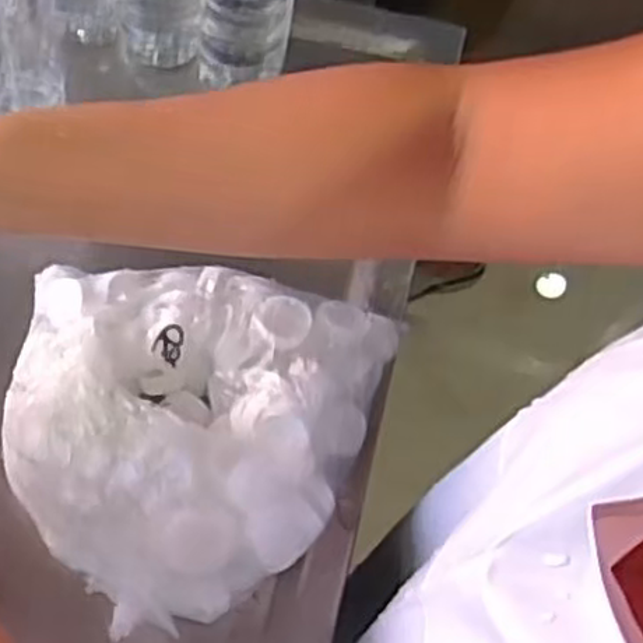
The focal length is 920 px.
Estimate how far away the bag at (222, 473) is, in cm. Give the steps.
Edges: (1, 430), (368, 430)
True size ~ 20.6 cm
Apparent size = 368 - 1 = 367 px
Distance = focal length * true size / apparent size = 920 * 20.6 / 367 = 51.6 cm
